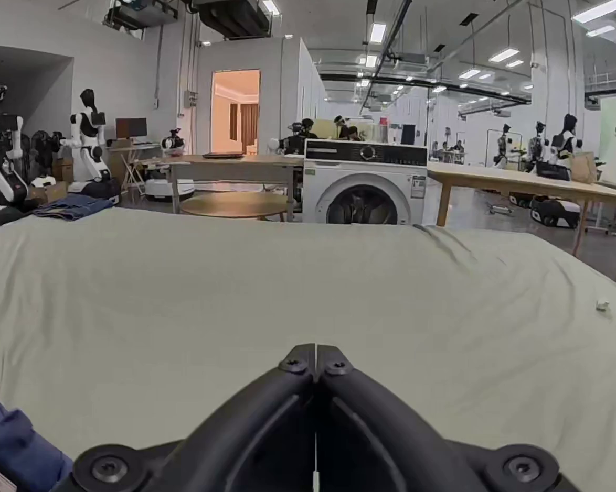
What's the camera depth reading for the surface at (85, 161) (m)? Digits only.
=> 2.98
What's the camera depth reading for the surface at (355, 81) (m)? Digits only.
=> 7.12
What's the camera depth reading for the surface at (300, 276) (m)? Digits only.
=> 0.60
What's the camera depth reading for the surface at (381, 30) (m)? Digits only.
=> 5.45
